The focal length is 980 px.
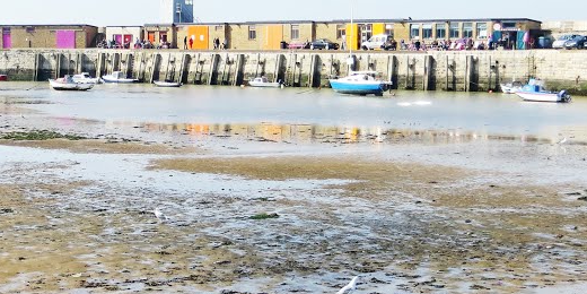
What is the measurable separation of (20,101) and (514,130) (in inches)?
1303

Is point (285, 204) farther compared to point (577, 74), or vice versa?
point (577, 74)

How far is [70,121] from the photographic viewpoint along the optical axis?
44352mm

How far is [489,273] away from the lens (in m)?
14.8

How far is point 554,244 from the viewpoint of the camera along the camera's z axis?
1708cm

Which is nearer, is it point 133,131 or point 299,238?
point 299,238

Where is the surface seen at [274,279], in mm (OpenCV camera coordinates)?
(-273, 1884, 14130)

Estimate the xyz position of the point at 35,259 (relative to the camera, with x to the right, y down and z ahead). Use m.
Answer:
(-4.00, 1.75, 15.06)

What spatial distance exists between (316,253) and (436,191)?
803 centimetres

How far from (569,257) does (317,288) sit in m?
4.70

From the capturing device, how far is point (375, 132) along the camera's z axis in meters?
39.8

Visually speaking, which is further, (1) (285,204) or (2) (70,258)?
(1) (285,204)

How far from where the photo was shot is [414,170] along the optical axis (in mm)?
27560

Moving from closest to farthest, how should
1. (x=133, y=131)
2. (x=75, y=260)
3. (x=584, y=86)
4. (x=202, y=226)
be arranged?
(x=75, y=260) → (x=202, y=226) → (x=133, y=131) → (x=584, y=86)

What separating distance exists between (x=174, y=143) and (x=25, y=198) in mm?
13647

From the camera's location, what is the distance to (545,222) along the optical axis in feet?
63.4

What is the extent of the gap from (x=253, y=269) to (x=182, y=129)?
2616 cm

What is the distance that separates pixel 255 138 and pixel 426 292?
23.9 m

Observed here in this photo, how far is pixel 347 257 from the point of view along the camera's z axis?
51.7ft

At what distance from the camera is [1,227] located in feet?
57.8

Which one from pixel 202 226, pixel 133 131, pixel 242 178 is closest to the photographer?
pixel 202 226

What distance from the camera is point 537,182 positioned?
2535 cm

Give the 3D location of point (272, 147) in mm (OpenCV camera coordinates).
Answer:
(-724, 18, 33811)
